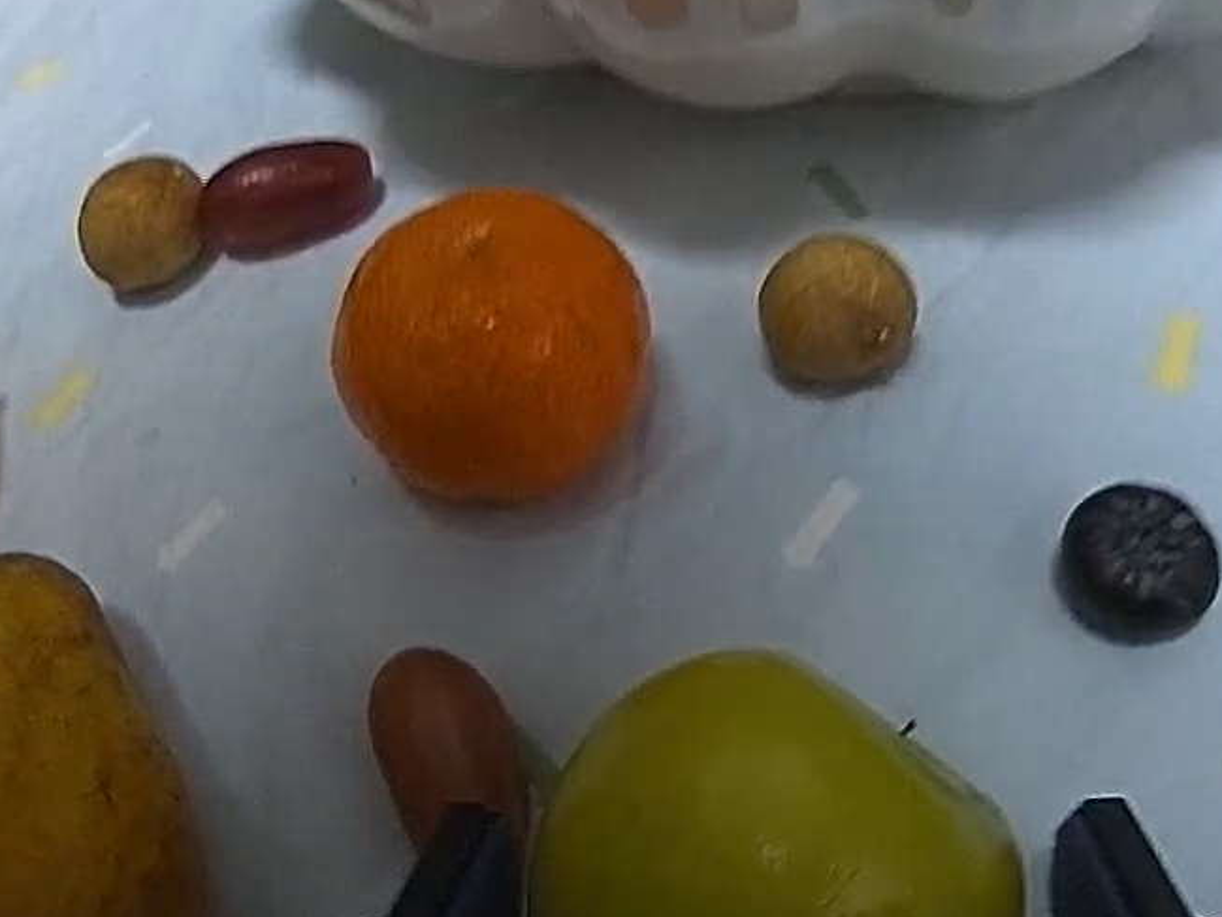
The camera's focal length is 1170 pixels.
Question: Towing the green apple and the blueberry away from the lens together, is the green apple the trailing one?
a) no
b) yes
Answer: b

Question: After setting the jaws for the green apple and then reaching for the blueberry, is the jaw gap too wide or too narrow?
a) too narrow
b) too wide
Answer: b

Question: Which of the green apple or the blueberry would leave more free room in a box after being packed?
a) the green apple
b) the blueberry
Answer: b

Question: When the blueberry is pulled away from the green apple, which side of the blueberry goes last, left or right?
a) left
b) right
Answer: a

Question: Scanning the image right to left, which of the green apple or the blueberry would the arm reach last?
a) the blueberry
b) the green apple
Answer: b

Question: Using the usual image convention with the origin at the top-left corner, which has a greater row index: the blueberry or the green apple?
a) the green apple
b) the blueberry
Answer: a

